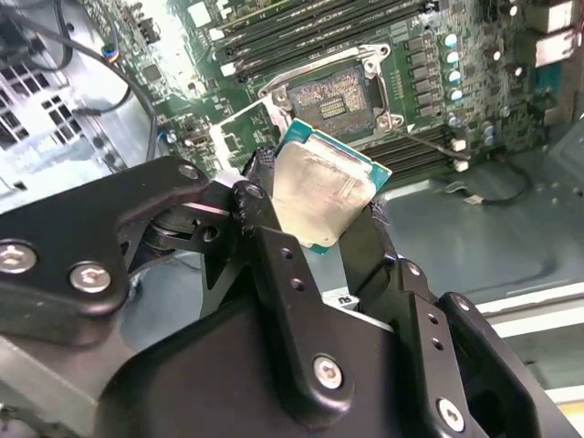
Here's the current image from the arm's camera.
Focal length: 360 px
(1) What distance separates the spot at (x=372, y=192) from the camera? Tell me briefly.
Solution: Around 14.6 cm.
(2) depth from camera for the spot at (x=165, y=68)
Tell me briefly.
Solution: Roughly 27.2 cm from the viewpoint.
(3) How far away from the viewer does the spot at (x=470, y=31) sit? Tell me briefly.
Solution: 25.3 cm.
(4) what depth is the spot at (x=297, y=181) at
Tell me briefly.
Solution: Around 14.3 cm.
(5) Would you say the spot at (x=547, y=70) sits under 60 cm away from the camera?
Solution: Yep
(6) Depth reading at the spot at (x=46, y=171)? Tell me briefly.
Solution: It's 23.2 cm away.
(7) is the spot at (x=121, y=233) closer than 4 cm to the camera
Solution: Nope
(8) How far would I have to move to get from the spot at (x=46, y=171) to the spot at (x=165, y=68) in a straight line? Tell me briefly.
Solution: 11.2 cm or so.
